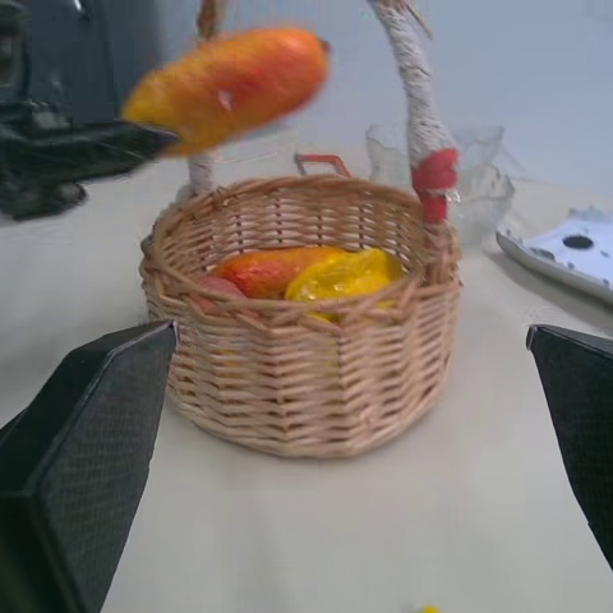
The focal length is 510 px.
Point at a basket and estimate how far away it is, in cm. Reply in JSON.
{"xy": [294, 379], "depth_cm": 24.8}
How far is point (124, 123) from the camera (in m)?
0.240
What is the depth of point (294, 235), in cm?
41.4
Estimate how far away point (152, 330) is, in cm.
9.2
